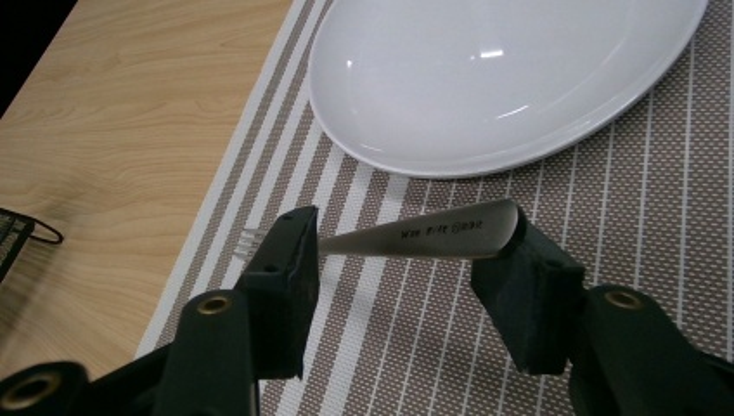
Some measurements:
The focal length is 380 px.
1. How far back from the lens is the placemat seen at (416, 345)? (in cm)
It's about 16.5 cm away.
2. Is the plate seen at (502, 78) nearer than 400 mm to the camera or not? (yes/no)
Yes
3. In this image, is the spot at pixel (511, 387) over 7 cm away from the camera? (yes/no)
Yes
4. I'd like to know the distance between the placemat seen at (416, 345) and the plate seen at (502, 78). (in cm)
It comes to 14.0 cm.
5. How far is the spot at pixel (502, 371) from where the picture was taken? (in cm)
Somewhere near 14.7 cm.
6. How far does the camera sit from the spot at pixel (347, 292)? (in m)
I'd estimate 0.190 m.
